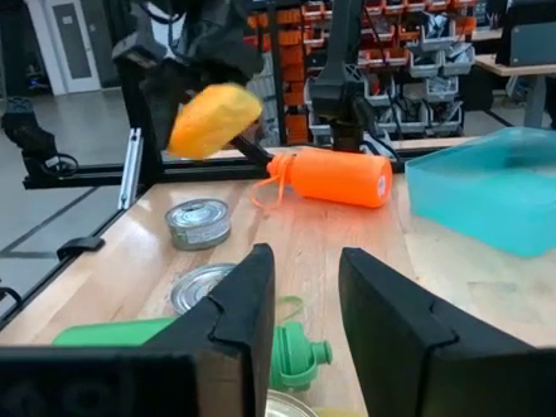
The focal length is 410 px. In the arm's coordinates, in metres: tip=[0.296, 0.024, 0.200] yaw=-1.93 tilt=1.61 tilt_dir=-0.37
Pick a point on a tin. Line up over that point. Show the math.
Tin: at (197, 223)
Spot straight below the gripper: below the picture
Error right in the picture ≈ -0.111 m
Error up in the picture ≈ 0.374 m
Picture right, in the arm's axes = (cos(yaw), sin(yaw)) = (cos(-1.93), sin(-1.93)) = (-0.352, -0.936)
Picture up, in the arm's axes = (-sin(yaw), cos(yaw)) = (0.936, -0.352)
Move = error right × picture right + error up × picture up = -0.111 × (-0.352, -0.936) + 0.374 × (0.936, -0.352) = (0.389, -0.028) m
Goal = tip + move = (0.296, 0.024) + (0.389, -0.028) = (0.685, -0.004) m
Length of the move = √(0.389² + (-0.028)²) = 0.390 m
Lined up already (within 0.02 m)? 0.390 ≥ 0.02, so no
